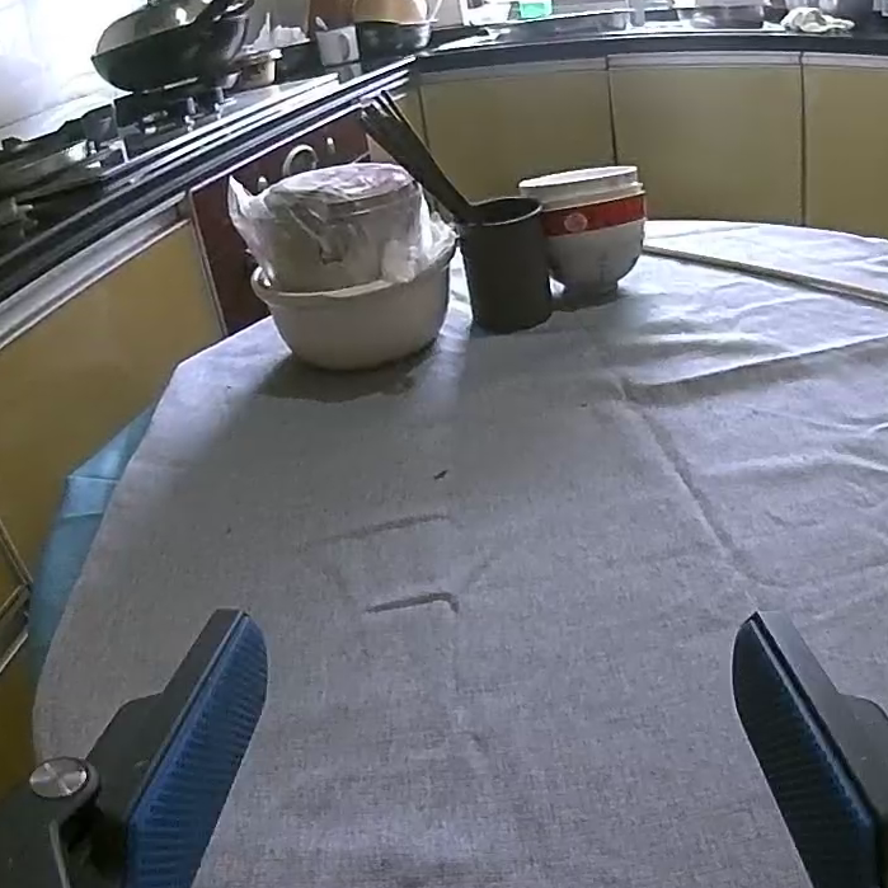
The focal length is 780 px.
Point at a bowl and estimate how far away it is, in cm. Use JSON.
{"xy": [357, 310], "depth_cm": 61.4}
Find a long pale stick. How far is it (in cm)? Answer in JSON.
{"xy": [867, 296], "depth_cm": 67.4}
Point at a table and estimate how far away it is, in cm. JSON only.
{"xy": [624, 513], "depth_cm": 45.8}
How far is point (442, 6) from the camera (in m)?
2.047
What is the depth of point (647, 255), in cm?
81.7
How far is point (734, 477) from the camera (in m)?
0.471
